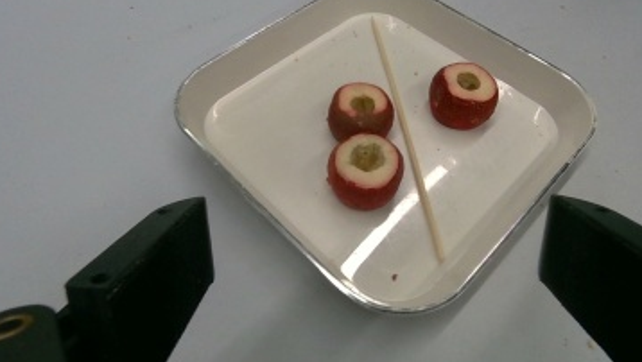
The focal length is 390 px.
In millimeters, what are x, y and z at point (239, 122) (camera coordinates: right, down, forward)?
(-39, -28, 189)

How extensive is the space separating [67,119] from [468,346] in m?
0.207

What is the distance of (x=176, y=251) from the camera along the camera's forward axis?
79mm

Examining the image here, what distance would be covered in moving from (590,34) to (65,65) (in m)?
0.300

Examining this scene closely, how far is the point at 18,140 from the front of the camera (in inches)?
7.41

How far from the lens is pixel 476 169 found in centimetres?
17.3

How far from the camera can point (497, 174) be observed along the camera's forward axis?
0.563 ft

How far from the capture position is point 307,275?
15.1 centimetres

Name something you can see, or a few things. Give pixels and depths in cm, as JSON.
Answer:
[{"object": "stick", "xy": [407, 138], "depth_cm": 18.1}]

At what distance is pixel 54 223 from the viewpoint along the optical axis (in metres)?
0.165

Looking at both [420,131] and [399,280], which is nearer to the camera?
[399,280]

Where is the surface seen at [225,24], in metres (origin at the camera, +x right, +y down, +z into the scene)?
(-0.056, -0.092, 0.232)

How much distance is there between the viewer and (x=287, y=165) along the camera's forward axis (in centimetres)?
17.6

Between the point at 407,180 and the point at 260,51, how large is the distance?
0.328 ft

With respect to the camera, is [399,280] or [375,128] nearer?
[399,280]

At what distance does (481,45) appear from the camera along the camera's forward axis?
0.203 m

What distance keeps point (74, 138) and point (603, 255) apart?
210 mm

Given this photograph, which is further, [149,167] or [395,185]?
[149,167]
